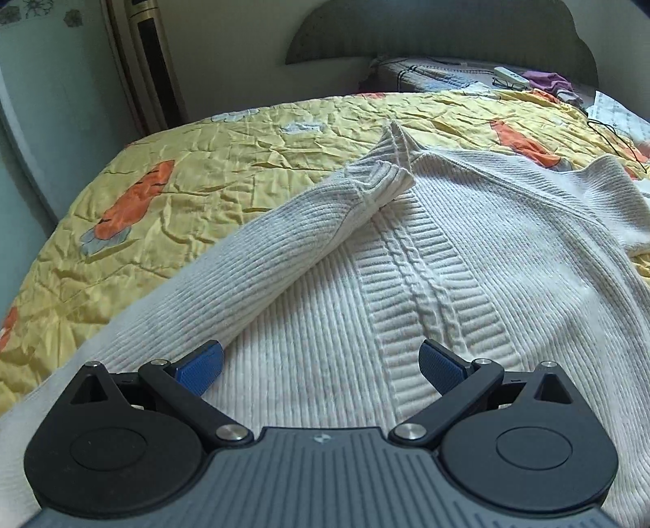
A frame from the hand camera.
Guess how far the white ribbed knit sweater near (468, 259) is from the lens.
22.1 cm
What distance separates point (495, 150) from the camera?
34.1 cm
distance camera the yellow bedspread near (211, 163)
39.9 cm
Does point (480, 242) lie beyond 9.4 cm of the camera?
yes
Relative to the camera, is point (249, 326) farther off than point (471, 401)?
yes
Estimate the distance between the camera and point (556, 115).
49.8 cm
What's the range from the camera to point (580, 277)?
19.0 cm
Estimate depth: point (505, 250).
22.5 cm
